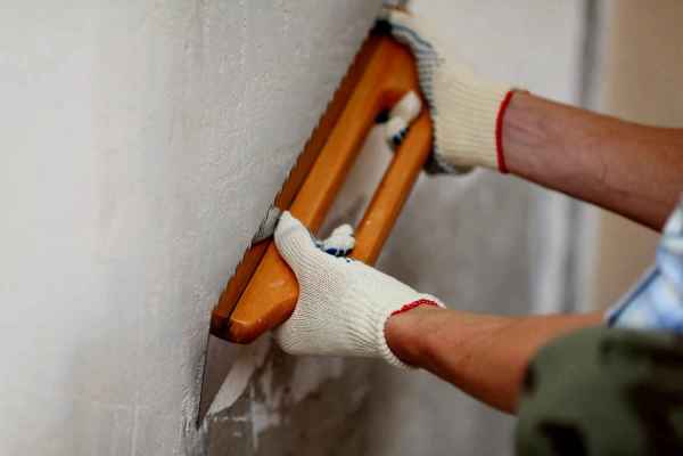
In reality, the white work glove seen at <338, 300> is 0.11 m wide.
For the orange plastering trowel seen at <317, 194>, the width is 0.12 m.
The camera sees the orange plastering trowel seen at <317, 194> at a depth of 1.26 m.
